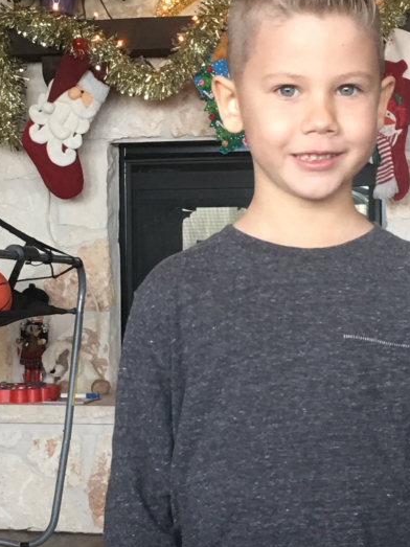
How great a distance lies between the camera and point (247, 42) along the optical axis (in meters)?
0.94

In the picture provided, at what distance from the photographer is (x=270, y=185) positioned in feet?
3.08

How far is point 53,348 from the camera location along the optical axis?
3.42 meters

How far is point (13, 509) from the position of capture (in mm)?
3102

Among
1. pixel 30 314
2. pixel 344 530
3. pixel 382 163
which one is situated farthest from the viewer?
pixel 382 163

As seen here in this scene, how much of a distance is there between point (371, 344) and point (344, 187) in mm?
151

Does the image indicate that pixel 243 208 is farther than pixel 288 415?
Yes

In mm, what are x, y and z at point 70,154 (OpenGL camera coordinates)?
(-426, 378, -3210)

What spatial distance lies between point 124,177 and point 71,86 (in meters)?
0.40

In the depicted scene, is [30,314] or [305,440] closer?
[305,440]

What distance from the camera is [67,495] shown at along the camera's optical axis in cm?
307

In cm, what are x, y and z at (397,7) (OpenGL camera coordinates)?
(56, 78, -298)

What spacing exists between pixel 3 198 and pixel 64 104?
432mm

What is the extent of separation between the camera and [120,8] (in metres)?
3.34

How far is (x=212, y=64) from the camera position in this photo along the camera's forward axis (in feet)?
9.97

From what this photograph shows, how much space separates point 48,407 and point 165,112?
40.9 inches

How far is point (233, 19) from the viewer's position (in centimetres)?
97

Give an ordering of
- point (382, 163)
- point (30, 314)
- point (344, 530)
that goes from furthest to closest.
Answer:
point (382, 163) → point (30, 314) → point (344, 530)

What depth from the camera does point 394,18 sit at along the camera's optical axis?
2964 mm

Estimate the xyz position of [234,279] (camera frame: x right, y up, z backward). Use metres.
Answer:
(0.03, -0.01, -0.92)

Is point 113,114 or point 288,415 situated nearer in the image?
point 288,415

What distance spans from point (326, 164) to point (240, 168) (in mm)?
2500

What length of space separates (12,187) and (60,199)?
175 millimetres
